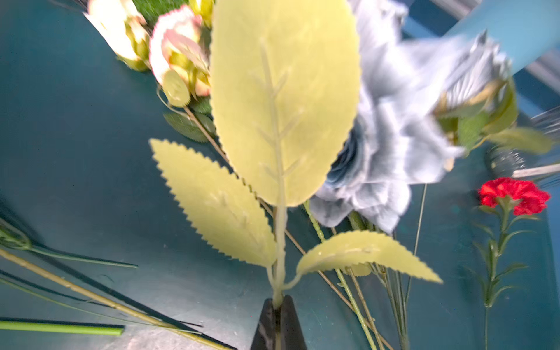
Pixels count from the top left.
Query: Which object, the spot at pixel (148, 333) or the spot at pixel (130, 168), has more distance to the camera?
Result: the spot at pixel (130, 168)
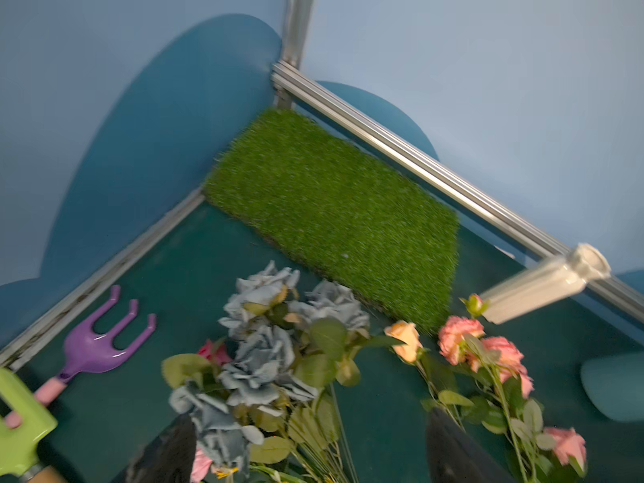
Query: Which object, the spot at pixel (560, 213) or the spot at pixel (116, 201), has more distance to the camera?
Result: the spot at pixel (560, 213)
